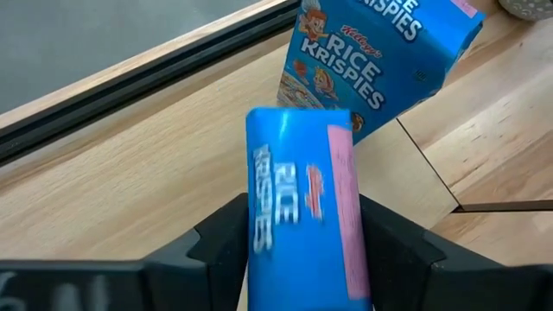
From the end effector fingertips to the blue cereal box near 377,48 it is 7.9cm.
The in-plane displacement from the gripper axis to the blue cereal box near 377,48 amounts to 3.5cm right and 5.9cm up.
